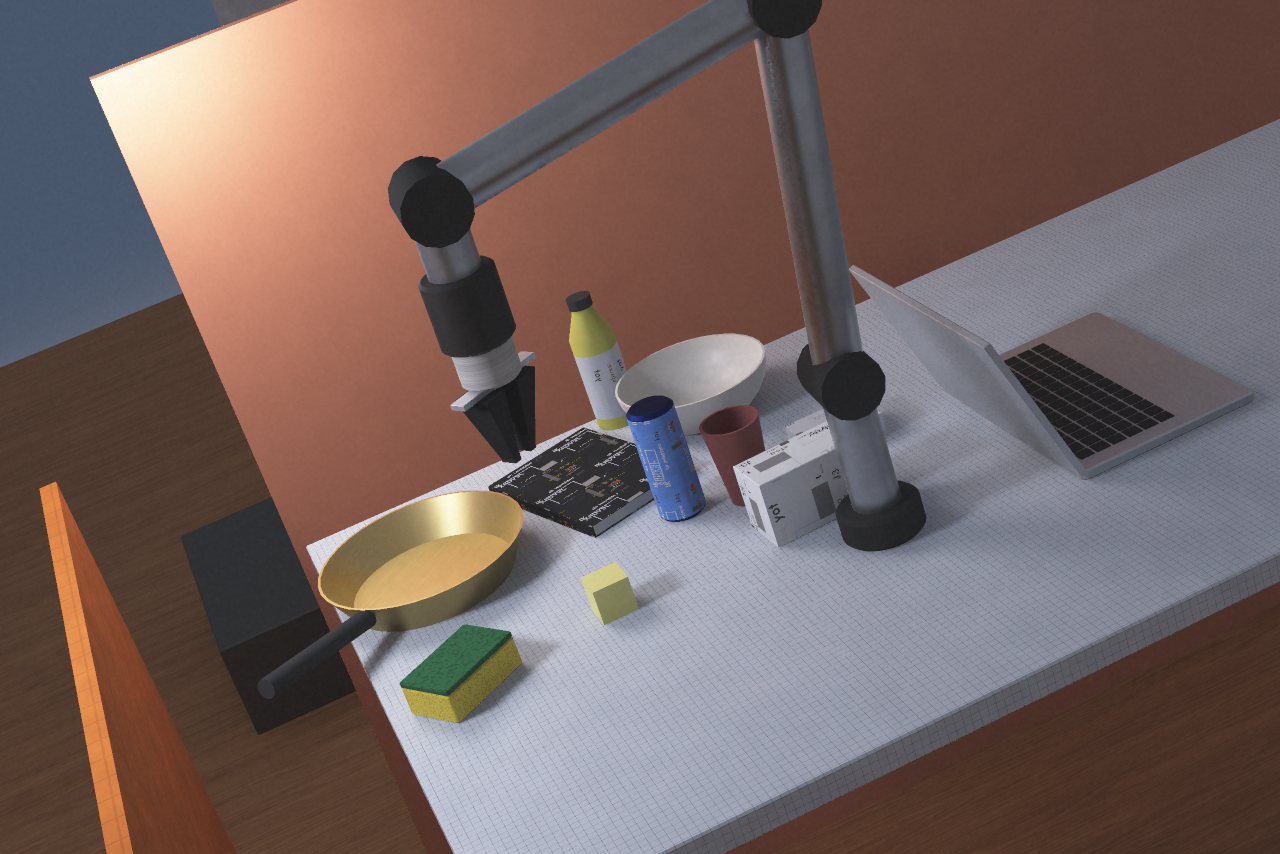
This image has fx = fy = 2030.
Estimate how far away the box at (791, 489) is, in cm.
214.9
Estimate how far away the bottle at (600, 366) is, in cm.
253.0
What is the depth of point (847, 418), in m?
1.970
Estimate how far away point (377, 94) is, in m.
2.575
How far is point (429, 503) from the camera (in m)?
2.350
